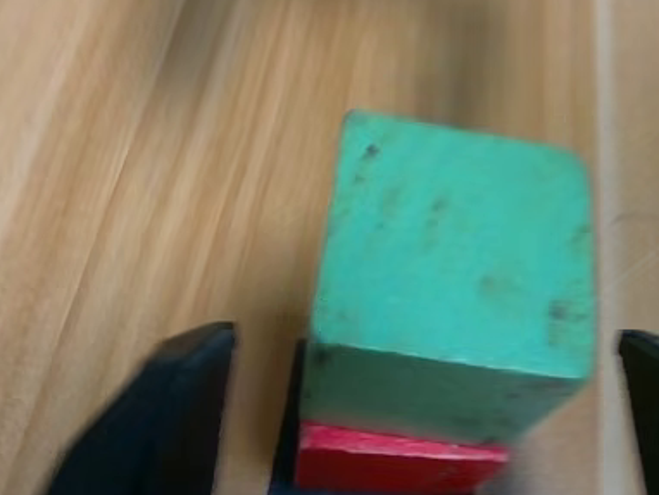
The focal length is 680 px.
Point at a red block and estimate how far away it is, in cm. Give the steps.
Position in the image: (338, 457)
Edges: (299, 454), (491, 477)
Size in pixels = √((491 - 299)² + (477 - 454)²) = 193 px
Actual size ≈ 4.0 cm
Distance = focal length · actual size / size in pixels = 680 · 4.0 / 193 = 14.1 cm
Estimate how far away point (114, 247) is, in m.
0.182
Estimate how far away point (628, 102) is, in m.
0.230
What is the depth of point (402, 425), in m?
0.123
